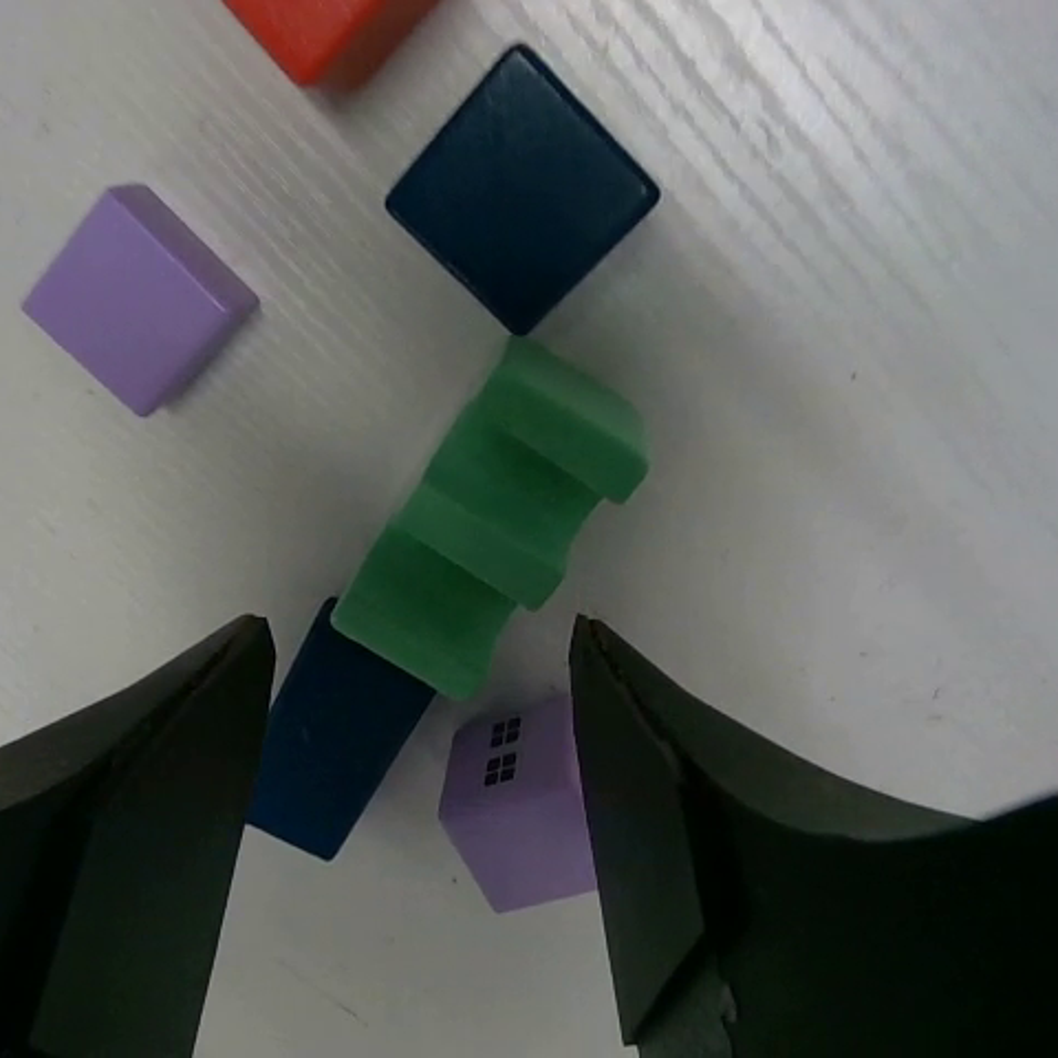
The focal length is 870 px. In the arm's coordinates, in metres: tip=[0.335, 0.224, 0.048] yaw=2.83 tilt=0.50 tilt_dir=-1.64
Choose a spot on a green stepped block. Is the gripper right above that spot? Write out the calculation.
Green stepped block: pixel (547, 441)
Where the gripper would land: (430, 608)
Gap right in the picture ≈ 0.020 m
Gap up in the picture ≈ 0.034 m
Picture right, in the arm's axes = (cos(yaw), sin(yaw)) = (cos(2.83), sin(2.83)) = (-0.952, 0.307)
Picture up, in the arm's axes = (-sin(yaw), cos(yaw)) = (-0.307, -0.952)
Move = gap right × picture right + gap up × picture up = 0.020 × (-0.952, 0.307) + 0.034 × (-0.307, -0.952) = (-0.029, -0.026) m
Goal = tip + move = (0.335, 0.224) + (-0.029, -0.026) = (0.306, 0.198) m
Length of the move = √((-0.029)² + (-0.026)²) = 0.039 m
Lined up (within 0.02 m)? 0.039 ≥ 0.02, so no
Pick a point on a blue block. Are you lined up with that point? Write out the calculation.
Blue block: pixel (523, 192)
Where the gripper would land: (430, 608)
Gap right in the picture ≈ 0.015 m
Gap up in the picture ≈ 0.071 m
Picture right, in the arm's axes = (cos(yaw), sin(yaw)) = (cos(2.83), sin(2.83)) = (-0.952, 0.307)
Picture up, in the arm's axes = (-sin(yaw), cos(yaw)) = (-0.307, -0.952)
Move = gap right × picture right + gap up × picture up = 0.015 × (-0.952, 0.307) + 0.071 × (-0.307, -0.952) = (-0.036, -0.063) m
Goal = tip + move = (0.335, 0.224) + (-0.036, -0.063) = (0.299, 0.161) m
Length of the move = √((-0.036)² + (-0.063)²) = 0.073 m
Lined up (within 0.02 m)? 0.073 ≥ 0.02, so no
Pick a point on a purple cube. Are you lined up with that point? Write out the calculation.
Purple cube: pixel (139, 303)
Where the gripper would land: (430, 608)
Gap right in the picture ≈ -0.054 m
Gap up in the picture ≈ 0.052 m
Picture right, in the arm's axes = (cos(yaw), sin(yaw)) = (cos(2.83), sin(2.83)) = (-0.952, 0.307)
Picture up, in the arm's axes = (-sin(yaw), cos(yaw)) = (-0.307, -0.952)
Move = gap right × picture right + gap up × picture up = -0.054 × (-0.952, 0.307) + 0.052 × (-0.307, -0.952) = (0.035, -0.066) m
Goal = tip + move = (0.335, 0.224) + (0.035, -0.066) = (0.370, 0.158) m
Length of the move = √(0.035² + (-0.066)²) = 0.075 m
Lined up (within 0.02 m)? 0.075 ≥ 0.02, so no
